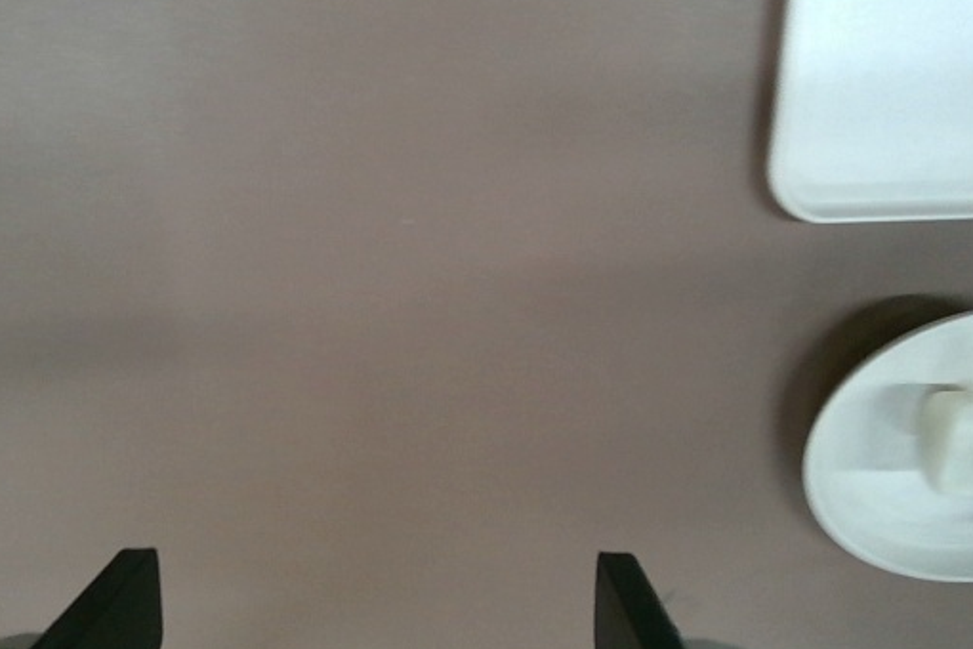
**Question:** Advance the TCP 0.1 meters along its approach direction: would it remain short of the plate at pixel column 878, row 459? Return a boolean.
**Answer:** True

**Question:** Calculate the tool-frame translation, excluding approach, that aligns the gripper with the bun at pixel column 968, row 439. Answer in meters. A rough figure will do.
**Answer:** 0.32 meters right / 0.03 meters down

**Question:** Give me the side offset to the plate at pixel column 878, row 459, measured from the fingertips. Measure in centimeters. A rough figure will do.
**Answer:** 30 centimeters right

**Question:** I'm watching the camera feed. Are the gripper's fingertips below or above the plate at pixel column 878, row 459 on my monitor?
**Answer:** Below

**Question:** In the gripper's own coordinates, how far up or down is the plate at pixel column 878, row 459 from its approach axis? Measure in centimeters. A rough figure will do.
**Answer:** 5 centimeters down

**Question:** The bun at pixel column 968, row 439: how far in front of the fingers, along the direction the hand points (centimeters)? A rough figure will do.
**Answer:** 26 centimeters

